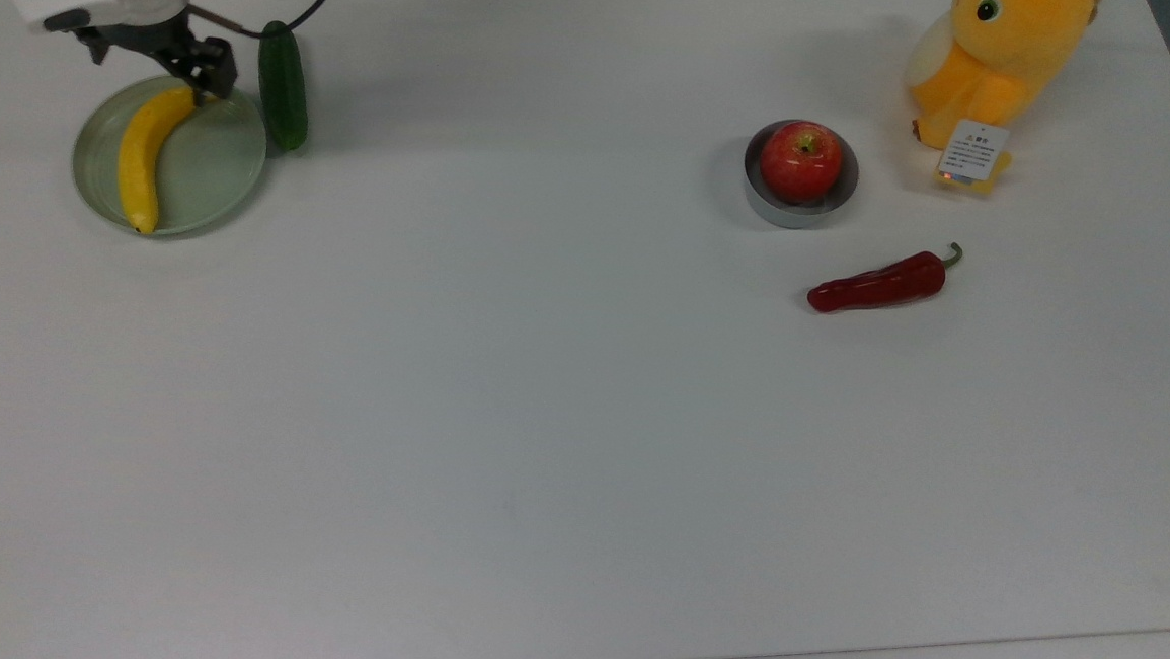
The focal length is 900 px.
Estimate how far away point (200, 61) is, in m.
0.80
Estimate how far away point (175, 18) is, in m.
0.70
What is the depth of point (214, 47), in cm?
75.5
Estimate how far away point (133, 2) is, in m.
0.64
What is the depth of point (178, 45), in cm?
74.2
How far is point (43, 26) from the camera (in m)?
0.64
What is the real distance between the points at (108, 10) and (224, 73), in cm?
13.4
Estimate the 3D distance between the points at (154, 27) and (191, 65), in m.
0.09
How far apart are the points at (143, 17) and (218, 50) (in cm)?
9.3
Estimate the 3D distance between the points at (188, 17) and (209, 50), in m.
0.03
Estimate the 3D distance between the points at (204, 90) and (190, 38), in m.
0.06
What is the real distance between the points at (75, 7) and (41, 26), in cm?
3.0
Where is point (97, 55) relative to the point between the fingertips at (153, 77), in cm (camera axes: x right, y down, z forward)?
-3.5, -1.2, -3.2
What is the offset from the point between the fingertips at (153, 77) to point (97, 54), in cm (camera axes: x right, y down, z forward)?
-3.5, -1.3, -3.3
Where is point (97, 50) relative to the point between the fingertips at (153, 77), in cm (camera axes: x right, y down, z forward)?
-3.2, -1.5, -3.8
